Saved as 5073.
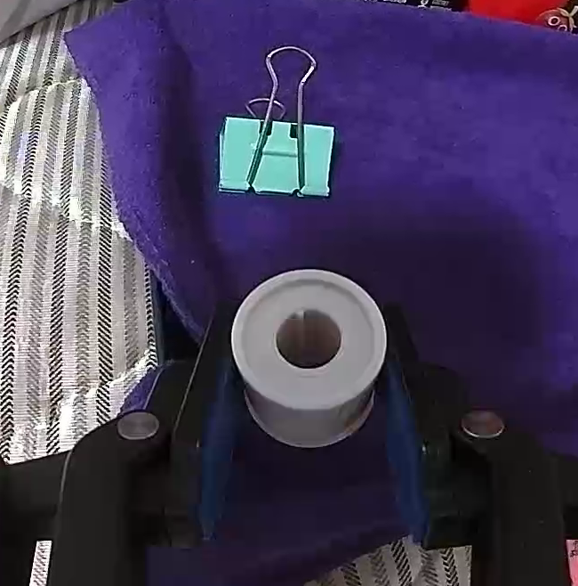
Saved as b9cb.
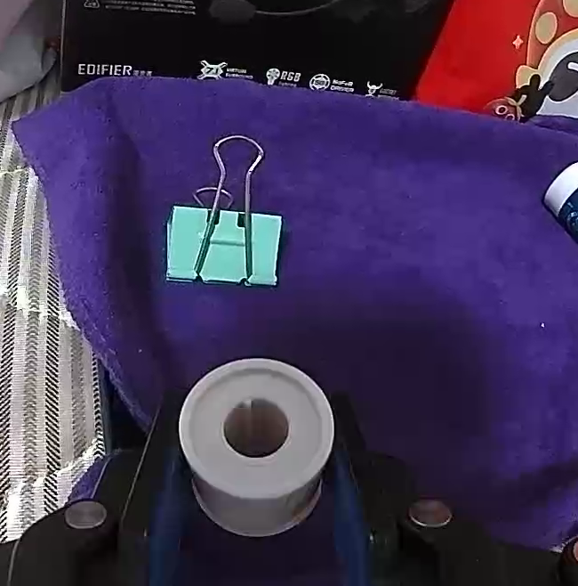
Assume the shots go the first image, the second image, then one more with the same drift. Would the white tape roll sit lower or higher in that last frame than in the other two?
Lower

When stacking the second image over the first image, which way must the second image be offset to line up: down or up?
Up

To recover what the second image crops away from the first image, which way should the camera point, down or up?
Down

